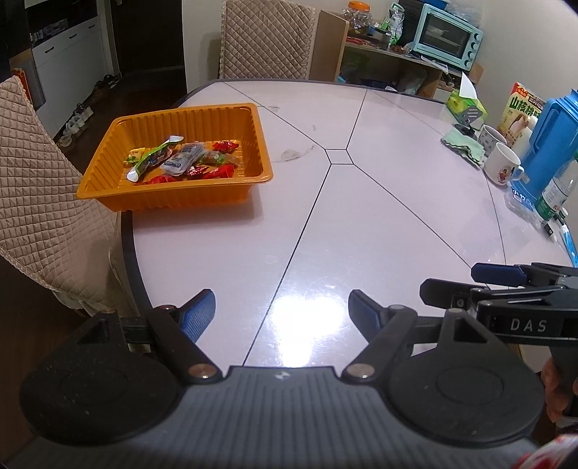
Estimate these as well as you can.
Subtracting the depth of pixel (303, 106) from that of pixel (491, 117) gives 46.9 centimetres.
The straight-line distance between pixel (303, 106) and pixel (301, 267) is 43.2 centimetres.
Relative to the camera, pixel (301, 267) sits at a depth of 33.8 centimetres.
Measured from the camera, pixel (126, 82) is 232.1 centimetres away.
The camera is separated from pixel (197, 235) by 35.0 centimetres.
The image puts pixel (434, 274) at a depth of 34.8 centimetres.
